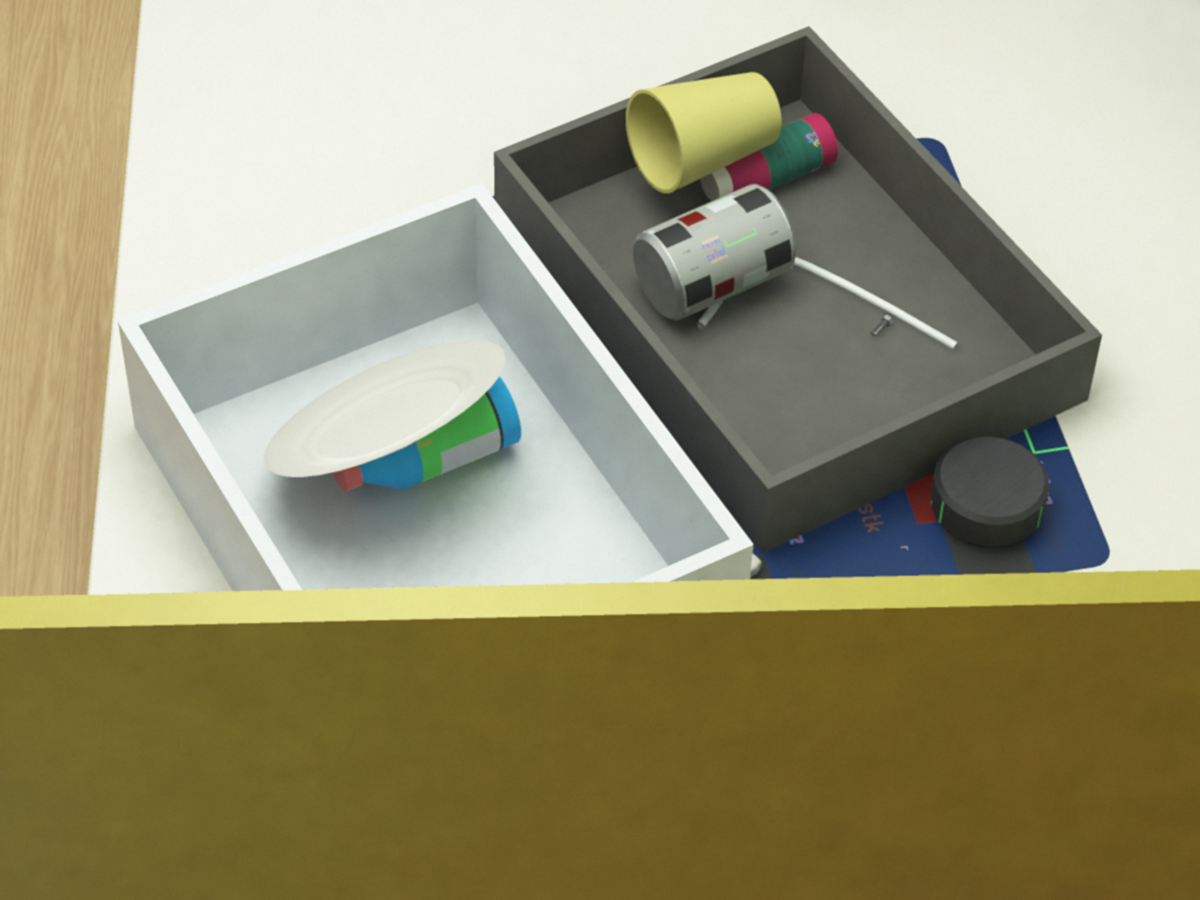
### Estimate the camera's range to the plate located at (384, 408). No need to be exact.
2.2 metres.

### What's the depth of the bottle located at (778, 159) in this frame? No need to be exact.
2.4 metres.

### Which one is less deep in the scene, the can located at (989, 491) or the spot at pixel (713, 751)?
The spot at pixel (713, 751).

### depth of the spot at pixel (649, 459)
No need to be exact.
2.1 metres.

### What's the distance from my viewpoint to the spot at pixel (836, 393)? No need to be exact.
2.3 metres.

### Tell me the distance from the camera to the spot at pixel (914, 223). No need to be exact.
2.4 metres.

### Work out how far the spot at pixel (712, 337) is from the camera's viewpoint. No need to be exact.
2.3 metres.

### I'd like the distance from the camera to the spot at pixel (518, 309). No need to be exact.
2.2 metres.

